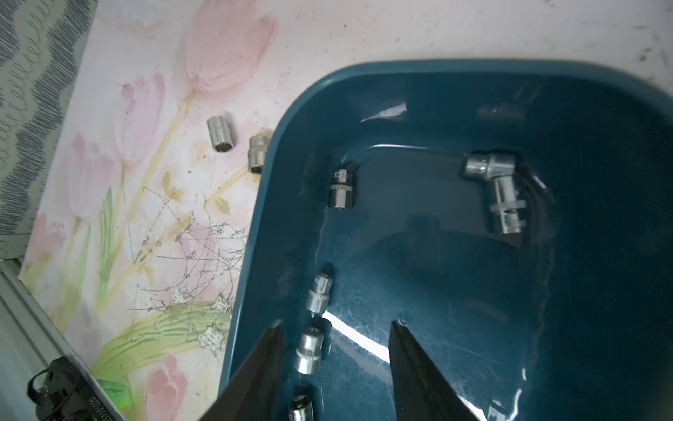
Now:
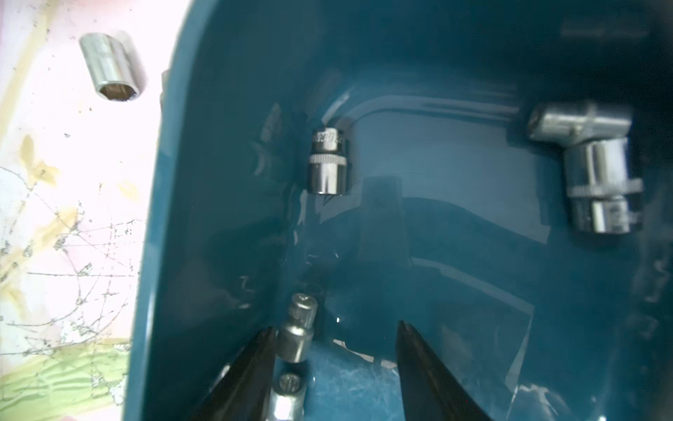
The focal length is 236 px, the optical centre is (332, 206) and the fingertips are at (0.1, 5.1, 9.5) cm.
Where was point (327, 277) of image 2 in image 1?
[338, 261]
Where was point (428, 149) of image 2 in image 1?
[404, 181]
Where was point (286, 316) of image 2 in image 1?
[312, 285]
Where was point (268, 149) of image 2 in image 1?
[306, 181]
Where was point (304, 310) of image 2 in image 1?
[322, 280]
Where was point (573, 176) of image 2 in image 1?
[490, 198]
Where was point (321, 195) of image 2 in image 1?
[336, 208]
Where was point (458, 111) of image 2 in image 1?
[422, 157]
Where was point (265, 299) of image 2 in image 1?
[299, 273]
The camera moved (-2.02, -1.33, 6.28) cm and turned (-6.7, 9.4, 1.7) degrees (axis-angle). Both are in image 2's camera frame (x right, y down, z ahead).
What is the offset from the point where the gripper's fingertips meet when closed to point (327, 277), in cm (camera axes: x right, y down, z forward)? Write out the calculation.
In image 1: (338, 261)
Lens distortion: small
With the camera's turn undone = (338, 261) rotated by (6.7, -9.4, -1.7) degrees = (301, 233)
Parallax in y = 233 - 277 = -44 px
Pixels from centre = 233 - 206 = 27 px
Depth = (focal length * move down - pixels from centre * move ahead) / parallax = (236 * (-1.33) - 27 * 6.28) / (-44) = (-313.88 - 169.56) / (-44) = -483.44 / (-44) = 11.0 cm
Right of the camera: about -0.3 cm
Down from the camera: about 3.1 cm
Offset = (right, down, depth) - fingertips = (-0.3, 3.1, 11.0) - (0.1, 5.1, 9.5) = (-0.4, -2.0, 1.5) cm
Is that point where the fingertips would close? no
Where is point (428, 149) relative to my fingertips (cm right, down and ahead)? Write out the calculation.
In image 1: (404, 181)
Lens distortion: small
With the camera's turn undone = (404, 181) rotated by (6.7, -9.4, -1.7) degrees = (363, 152)
Parallax in x = 363 - 428 = -65 px
Pixels from centre = 363 - 332 = 31 px
Depth = (focal length * move right - pixels from centre * move ahead) / parallax = (236 * (-2.02) - 31 * 6.28) / (-65) = (-476.72 - 194.68) / (-65) = -671.4 / (-65) = 10.3 cm
Right of the camera: about 4.2 cm
Down from the camera: about -2.3 cm
Offset = (right, down, depth) - fingertips = (4.2, -2.3, 10.3) - (0.1, 5.1, 9.5) = (4.1, -7.4, 0.8) cm
Is that point where the fingertips would close? no
